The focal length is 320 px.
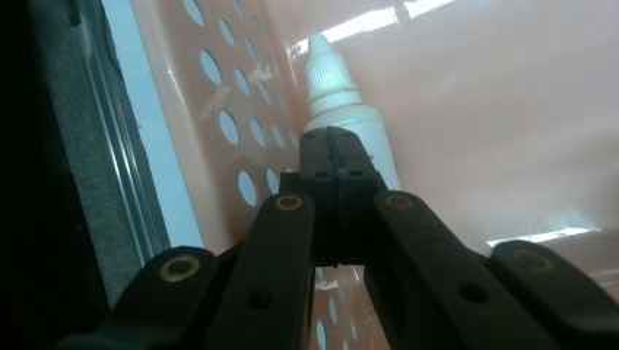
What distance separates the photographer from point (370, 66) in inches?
5.26

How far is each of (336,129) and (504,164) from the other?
0.071m

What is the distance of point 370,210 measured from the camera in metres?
0.079

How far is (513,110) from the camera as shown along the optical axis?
0.122m

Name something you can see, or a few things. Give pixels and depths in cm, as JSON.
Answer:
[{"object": "bottle", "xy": [343, 110], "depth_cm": 10.8}]

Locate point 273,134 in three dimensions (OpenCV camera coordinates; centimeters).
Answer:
(-1.2, -1.3, 10.5)

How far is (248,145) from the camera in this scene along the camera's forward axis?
0.295 ft

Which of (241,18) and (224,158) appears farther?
(241,18)

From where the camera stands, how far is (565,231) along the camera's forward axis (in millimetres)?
121

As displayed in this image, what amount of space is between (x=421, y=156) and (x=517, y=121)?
3.8 centimetres

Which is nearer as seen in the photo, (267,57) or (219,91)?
(219,91)

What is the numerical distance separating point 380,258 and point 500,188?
0.079 m

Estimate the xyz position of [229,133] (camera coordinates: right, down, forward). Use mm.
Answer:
(-21, -11, 83)

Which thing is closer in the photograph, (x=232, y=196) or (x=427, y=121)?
(x=232, y=196)

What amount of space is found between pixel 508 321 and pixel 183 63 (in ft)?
0.261

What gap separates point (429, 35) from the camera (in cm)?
12.7

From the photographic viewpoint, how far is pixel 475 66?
0.408 feet

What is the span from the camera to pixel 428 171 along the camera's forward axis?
0.432 ft
